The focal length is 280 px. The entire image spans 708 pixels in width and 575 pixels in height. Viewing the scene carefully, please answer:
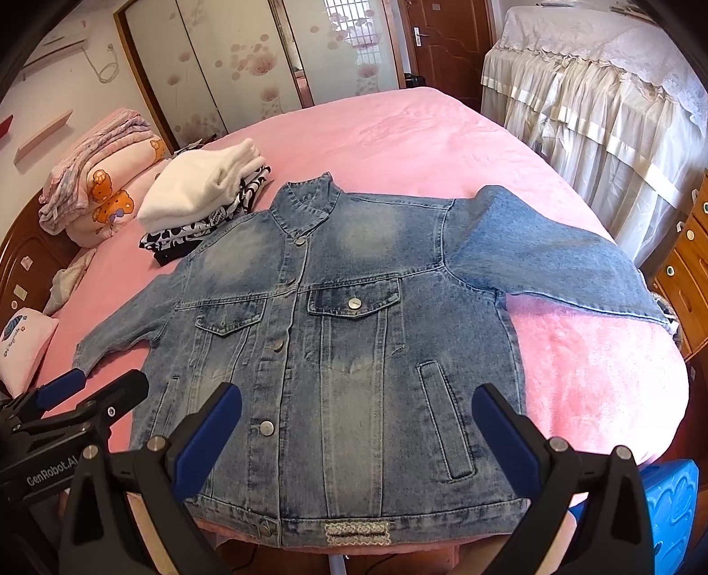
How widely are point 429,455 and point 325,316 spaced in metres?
0.210

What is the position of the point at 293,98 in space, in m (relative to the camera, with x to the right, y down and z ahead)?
(-0.476, -1.514, 1.777)

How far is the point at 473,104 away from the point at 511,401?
301.2 cm

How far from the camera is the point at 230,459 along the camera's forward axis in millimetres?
246

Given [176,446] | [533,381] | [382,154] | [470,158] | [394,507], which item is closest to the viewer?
[176,446]

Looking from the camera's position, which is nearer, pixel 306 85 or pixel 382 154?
pixel 382 154

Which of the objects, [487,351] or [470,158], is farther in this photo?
[470,158]

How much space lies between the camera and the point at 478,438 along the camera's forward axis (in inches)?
8.49

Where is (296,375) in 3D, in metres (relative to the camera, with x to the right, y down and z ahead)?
(-0.066, 0.101, 0.301)

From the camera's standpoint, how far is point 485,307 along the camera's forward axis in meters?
0.305

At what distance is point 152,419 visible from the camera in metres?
0.290

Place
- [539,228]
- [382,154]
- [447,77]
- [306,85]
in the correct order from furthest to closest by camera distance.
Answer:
[447,77] → [306,85] → [382,154] → [539,228]

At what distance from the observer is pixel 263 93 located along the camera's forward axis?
5.627ft

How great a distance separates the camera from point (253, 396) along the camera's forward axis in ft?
0.956

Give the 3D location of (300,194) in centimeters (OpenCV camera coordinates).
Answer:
(-11.2, -19.6, 55.0)

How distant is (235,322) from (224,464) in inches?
8.03

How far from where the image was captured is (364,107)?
104.1cm

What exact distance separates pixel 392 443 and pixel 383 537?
103 mm

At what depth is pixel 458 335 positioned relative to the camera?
0.953 feet

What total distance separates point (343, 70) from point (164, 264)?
194.3 cm

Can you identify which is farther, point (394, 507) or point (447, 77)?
point (447, 77)

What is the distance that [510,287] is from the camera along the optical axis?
280 millimetres

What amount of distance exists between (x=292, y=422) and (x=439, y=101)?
3.956ft
